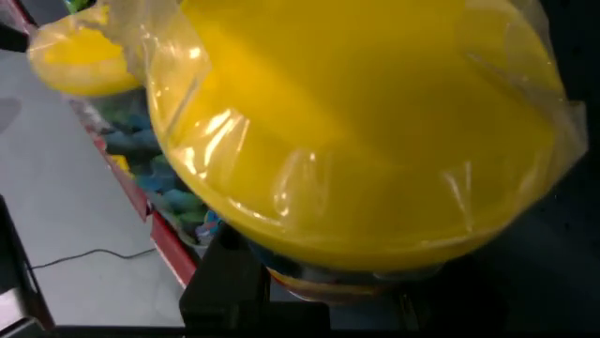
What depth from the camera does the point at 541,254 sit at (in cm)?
30.2

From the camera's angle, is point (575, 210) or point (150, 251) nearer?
point (575, 210)

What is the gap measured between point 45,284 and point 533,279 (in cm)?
154.6

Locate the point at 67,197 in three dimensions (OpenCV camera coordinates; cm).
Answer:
(-102.9, 12.3, 137.5)

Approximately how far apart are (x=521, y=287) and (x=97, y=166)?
5.422ft

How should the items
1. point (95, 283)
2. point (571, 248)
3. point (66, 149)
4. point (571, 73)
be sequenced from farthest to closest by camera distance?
point (66, 149) > point (95, 283) > point (571, 248) > point (571, 73)

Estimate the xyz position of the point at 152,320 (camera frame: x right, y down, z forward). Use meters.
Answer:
(-0.519, 0.535, 1.096)

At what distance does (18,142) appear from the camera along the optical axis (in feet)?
4.992

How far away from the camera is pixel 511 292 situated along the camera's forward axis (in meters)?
0.291

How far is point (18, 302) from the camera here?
431 mm

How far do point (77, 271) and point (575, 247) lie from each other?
4.927ft

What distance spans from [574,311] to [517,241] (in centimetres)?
6.9

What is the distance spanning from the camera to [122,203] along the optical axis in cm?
135.3

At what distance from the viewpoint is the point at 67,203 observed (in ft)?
4.468

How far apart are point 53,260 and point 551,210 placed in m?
1.582

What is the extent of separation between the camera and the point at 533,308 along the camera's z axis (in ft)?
0.933

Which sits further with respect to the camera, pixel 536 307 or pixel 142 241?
pixel 142 241

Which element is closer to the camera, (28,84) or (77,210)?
(77,210)

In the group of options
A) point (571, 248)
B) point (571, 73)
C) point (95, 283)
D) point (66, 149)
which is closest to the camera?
point (571, 73)

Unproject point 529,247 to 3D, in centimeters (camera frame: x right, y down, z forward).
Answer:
(22.9, 7.7, 30.6)

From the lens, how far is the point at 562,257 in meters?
0.298

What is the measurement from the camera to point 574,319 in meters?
0.276

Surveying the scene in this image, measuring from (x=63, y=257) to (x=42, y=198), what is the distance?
1.052 ft
